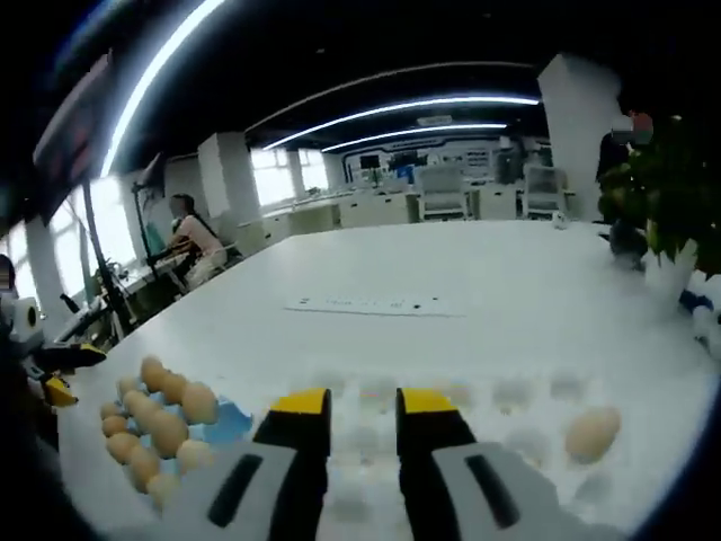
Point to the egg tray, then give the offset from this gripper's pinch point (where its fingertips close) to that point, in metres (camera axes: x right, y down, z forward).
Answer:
[230,419], offset (-0.132, 0.073, 0.035)

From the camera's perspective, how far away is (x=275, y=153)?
5097 mm

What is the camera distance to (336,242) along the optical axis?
0.793 meters

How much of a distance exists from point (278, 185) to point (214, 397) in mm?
6025

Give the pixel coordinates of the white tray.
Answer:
(473, 395)

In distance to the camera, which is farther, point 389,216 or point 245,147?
point 245,147

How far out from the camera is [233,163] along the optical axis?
340.7 cm

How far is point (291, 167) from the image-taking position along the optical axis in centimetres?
559.8

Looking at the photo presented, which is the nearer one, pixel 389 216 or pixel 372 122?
pixel 389 216

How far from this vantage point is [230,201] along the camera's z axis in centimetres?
345.1

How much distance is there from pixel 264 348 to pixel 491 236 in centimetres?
60.7

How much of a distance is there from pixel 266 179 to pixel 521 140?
6.356 metres

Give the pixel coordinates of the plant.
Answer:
(665, 192)

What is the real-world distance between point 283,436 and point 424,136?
6.788m

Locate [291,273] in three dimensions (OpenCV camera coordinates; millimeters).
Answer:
(-181, -14, 575)

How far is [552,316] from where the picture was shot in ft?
0.777

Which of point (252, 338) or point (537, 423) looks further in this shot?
point (252, 338)

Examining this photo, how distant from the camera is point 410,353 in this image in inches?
9.76

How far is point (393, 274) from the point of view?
1.502 feet

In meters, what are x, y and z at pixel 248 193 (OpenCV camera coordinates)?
(-2.151, -1.599, 3.854)
